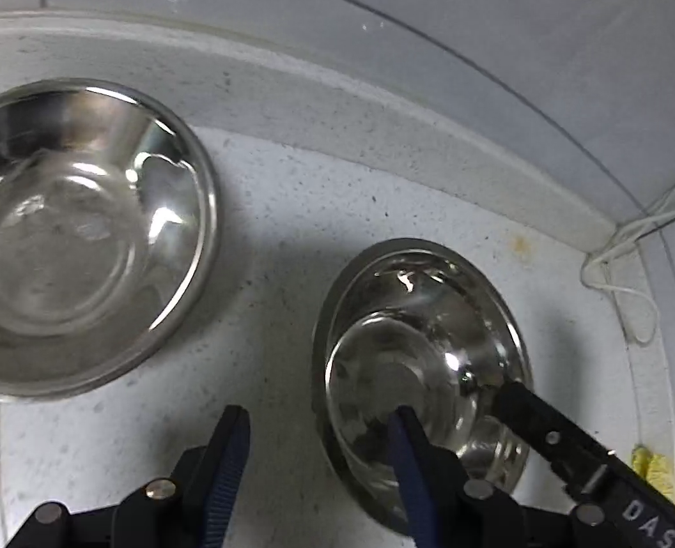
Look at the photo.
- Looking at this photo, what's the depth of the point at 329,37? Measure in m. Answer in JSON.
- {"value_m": 0.149}
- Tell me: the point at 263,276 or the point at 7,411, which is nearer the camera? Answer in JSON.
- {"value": "point at 7,411"}
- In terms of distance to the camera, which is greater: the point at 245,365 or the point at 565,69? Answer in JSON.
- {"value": "point at 565,69"}
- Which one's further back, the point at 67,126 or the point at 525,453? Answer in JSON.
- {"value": "point at 525,453"}
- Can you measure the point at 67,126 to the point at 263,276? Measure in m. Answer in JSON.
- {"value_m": 0.103}
